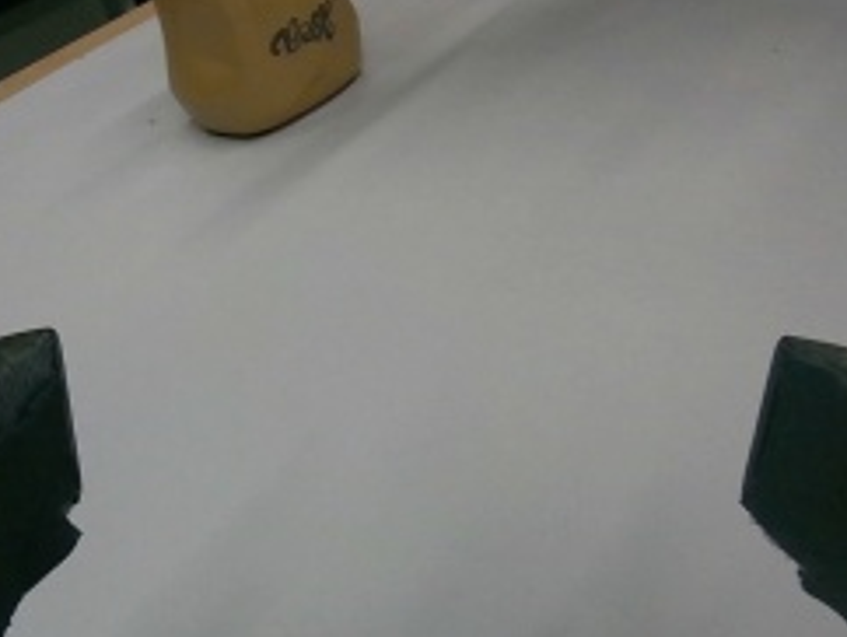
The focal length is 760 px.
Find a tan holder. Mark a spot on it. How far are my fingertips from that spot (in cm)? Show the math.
Where the fingertips would meet: at (424, 412), depth ≈ 11.2 cm
Tan holder: at (260, 36), depth ≈ 28.8 cm
Ahead = object depth - fingertip depth = 28.8 - 11.2 = 17.6 cm
Right of the fingertips ≈ -4.7 cm
Down from the fingertips ≈ -14.0 cm
Total distance = sqrt(ahead^2 + right^2 + down^2) = sqrt(17.6^2 + (-4.7)^2 + (-14.0)^2) = 23.0 cm
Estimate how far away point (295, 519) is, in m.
0.175
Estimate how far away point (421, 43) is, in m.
0.351
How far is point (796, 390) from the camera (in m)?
0.086
